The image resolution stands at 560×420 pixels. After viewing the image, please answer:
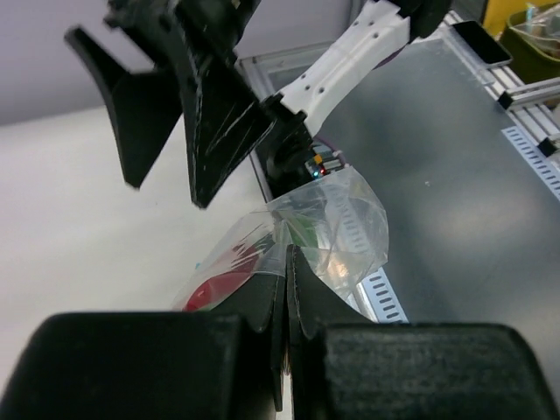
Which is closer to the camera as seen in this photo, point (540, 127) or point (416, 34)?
point (416, 34)

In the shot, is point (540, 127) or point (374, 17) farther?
point (540, 127)

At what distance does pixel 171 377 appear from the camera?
0.031m

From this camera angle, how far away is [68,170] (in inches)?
22.73

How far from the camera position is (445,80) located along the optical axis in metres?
0.709

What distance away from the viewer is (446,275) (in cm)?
50.0

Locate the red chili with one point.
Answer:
[219,285]

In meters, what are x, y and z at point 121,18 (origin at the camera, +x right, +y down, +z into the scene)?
(-0.107, -0.125, 0.221)

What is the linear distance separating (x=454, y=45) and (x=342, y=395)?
0.910m

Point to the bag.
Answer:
(337, 229)

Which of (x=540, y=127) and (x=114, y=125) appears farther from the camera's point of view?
(x=540, y=127)

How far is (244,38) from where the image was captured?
693 mm

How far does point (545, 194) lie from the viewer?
0.574m

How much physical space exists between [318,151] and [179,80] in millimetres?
424

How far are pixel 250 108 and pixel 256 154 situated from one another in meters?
0.374

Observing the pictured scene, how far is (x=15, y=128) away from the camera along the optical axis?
2.036 feet

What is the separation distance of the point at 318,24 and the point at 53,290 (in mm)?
691

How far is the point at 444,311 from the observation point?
474 millimetres

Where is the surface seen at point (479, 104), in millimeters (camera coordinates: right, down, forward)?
(391, -212, 677)
